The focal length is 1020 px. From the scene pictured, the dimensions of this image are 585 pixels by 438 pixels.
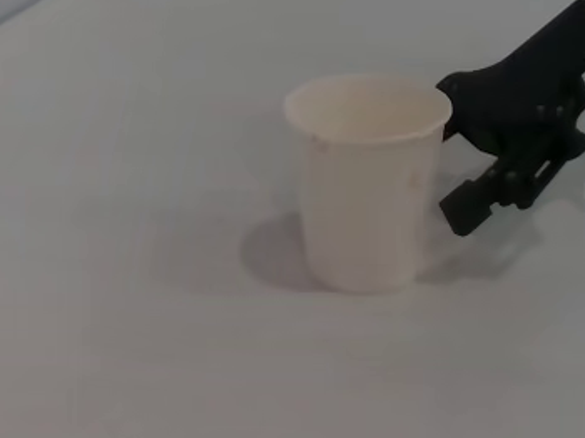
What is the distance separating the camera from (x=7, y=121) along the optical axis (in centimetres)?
61.0

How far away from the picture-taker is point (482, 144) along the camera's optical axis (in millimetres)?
456

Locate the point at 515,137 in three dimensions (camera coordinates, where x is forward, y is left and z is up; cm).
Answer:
(44.4, -9.8, 3.6)

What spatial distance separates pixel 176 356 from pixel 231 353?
0.022 metres

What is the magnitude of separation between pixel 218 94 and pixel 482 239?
0.225m

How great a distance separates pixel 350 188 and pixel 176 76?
287 mm

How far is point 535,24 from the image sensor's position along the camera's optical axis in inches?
30.29

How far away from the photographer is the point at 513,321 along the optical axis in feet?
1.434

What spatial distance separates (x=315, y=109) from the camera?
1.474ft

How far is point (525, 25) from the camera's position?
76.6 cm

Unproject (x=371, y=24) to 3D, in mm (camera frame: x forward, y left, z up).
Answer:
(767, -60, 148)

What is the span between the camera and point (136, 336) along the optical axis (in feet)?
1.400

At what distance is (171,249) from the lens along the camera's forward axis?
1.592 ft

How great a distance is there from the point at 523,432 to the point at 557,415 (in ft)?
0.056

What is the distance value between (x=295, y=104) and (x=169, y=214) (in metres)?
0.109

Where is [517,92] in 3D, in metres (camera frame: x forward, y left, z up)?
(0.442, -0.098, 0.055)

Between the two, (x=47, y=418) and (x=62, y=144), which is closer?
(x=47, y=418)

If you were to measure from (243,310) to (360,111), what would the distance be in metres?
0.104

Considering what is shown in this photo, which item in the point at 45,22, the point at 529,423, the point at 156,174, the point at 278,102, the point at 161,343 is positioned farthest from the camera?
the point at 45,22

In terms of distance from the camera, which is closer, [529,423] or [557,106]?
[529,423]

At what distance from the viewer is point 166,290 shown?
0.456 meters

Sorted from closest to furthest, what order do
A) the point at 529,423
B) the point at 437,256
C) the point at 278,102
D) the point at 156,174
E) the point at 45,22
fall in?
1. the point at 529,423
2. the point at 437,256
3. the point at 156,174
4. the point at 278,102
5. the point at 45,22

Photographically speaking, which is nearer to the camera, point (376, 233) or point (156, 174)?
point (376, 233)
